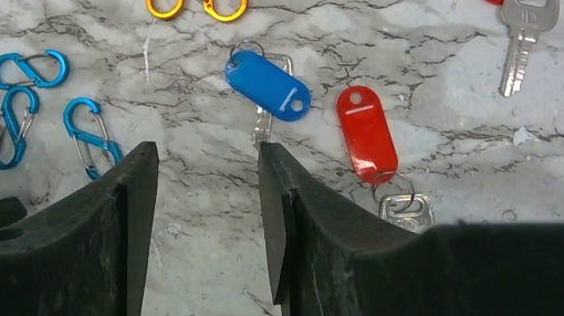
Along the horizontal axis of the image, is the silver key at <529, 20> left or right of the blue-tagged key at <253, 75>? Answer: right
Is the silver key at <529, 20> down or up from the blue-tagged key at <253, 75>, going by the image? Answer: up
